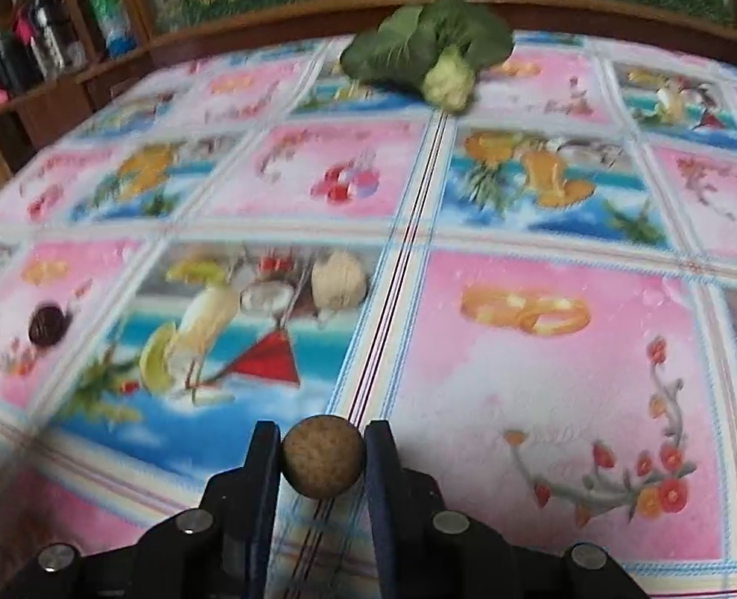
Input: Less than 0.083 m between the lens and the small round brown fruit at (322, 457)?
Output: No
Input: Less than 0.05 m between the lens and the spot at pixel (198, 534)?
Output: No
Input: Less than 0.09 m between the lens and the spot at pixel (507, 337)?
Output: No
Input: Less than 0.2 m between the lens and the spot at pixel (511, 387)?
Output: Yes
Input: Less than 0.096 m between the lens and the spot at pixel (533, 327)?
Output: No
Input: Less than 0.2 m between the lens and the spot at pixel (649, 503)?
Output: Yes
